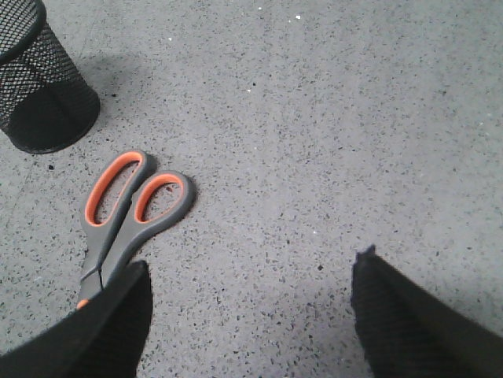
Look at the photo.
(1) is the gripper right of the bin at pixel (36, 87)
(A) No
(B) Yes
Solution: B
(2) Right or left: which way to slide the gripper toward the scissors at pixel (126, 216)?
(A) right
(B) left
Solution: B
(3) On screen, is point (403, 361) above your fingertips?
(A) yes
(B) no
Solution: B
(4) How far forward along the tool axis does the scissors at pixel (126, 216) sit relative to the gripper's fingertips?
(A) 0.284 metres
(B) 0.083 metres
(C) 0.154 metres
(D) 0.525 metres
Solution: C
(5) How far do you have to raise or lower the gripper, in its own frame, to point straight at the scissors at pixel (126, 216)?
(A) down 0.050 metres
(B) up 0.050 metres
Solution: A
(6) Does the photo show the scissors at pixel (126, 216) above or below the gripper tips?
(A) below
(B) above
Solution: B
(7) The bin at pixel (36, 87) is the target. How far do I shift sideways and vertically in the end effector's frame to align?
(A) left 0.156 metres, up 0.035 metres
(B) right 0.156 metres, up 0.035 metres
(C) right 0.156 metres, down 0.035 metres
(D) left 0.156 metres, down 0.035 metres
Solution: A
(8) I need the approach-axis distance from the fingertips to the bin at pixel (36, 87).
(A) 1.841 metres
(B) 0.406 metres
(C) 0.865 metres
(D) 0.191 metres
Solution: D
